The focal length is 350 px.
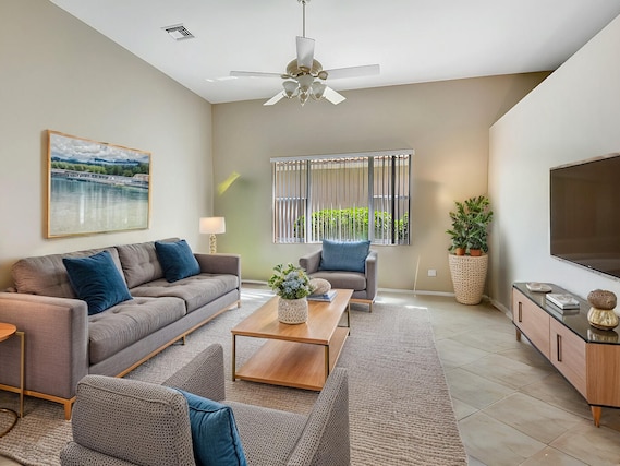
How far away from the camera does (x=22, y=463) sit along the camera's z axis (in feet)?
5.78

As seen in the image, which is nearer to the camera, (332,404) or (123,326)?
(332,404)

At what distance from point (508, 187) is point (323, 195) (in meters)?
2.59

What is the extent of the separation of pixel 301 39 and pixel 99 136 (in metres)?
2.38

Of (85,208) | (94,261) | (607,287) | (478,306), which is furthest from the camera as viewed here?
(478,306)

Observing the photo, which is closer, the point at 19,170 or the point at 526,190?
the point at 19,170

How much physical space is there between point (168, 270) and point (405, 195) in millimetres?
3501

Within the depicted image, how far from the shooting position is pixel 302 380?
2468 mm

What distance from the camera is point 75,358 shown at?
2.12 metres

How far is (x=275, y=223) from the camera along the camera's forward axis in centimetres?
586

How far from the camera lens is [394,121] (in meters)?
5.26

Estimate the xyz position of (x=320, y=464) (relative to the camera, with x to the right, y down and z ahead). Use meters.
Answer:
(0.03, 0.70, 1.06)

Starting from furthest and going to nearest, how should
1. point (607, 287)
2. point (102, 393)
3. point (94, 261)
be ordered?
point (94, 261) > point (607, 287) > point (102, 393)

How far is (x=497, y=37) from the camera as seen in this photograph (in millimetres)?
3802

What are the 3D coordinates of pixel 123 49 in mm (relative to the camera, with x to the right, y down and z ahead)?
(-2147, -2106, 3951)

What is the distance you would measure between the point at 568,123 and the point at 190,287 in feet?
12.4

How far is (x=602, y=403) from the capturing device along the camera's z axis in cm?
202

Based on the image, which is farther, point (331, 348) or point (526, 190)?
point (526, 190)

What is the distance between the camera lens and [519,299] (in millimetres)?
3236

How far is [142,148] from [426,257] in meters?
4.21

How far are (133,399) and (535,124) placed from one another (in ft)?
13.5

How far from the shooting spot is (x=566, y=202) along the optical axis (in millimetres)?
2883

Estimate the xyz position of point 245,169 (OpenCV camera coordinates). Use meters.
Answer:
(-1.11, -1.09, 5.94)
